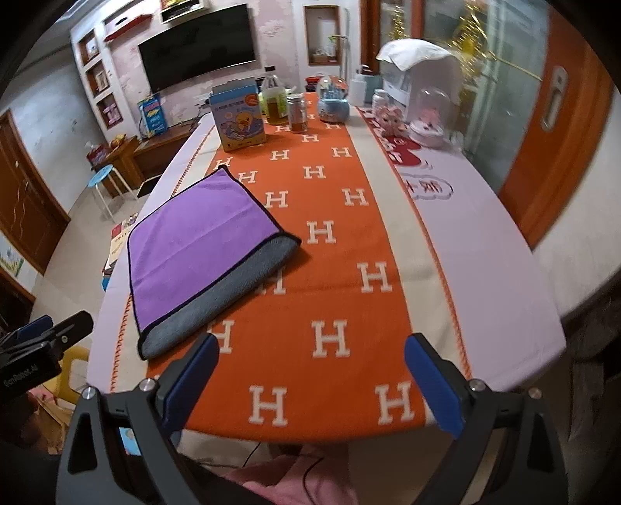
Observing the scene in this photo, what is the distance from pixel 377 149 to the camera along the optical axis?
20.94 inches

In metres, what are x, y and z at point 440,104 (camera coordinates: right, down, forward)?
(0.346, -0.436, 0.456)

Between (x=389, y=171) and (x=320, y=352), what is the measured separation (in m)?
0.408

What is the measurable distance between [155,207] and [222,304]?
1.195 ft

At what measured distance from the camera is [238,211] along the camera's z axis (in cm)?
42.2

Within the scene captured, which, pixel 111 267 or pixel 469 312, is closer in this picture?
pixel 469 312

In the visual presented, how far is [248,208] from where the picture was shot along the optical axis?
423 mm

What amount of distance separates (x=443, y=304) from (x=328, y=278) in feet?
0.567

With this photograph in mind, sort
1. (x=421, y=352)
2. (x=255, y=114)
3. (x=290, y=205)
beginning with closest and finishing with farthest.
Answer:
1. (x=421, y=352)
2. (x=290, y=205)
3. (x=255, y=114)

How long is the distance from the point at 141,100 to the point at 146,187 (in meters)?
1.000

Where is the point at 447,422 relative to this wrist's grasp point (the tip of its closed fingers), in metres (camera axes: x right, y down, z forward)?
(0.050, 0.021, -0.066)

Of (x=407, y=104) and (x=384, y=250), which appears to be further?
(x=407, y=104)

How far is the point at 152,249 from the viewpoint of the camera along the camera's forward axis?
38.6 cm

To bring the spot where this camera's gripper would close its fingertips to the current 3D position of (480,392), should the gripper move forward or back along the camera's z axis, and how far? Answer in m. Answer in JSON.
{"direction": "back", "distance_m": 0.068}

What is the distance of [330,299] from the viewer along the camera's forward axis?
0.317 metres

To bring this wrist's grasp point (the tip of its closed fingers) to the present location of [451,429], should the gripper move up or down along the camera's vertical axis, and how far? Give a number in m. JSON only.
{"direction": "down", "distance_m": 0.022}

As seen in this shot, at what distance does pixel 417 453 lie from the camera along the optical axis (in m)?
0.708

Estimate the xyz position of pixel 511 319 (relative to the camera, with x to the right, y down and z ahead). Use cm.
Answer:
(31.8, 8.2, 27.1)

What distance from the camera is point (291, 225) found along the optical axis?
0.398m

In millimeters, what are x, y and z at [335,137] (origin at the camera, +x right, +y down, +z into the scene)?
(65, -351, 573)

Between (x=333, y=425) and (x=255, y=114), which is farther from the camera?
(x=255, y=114)

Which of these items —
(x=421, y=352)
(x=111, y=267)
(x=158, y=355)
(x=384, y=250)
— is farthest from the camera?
(x=111, y=267)

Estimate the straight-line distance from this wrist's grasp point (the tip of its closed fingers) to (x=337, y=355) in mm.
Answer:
165

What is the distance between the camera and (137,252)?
387 millimetres

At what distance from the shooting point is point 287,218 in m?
0.406

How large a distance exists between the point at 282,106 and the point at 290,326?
0.648 metres

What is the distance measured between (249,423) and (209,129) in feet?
2.908
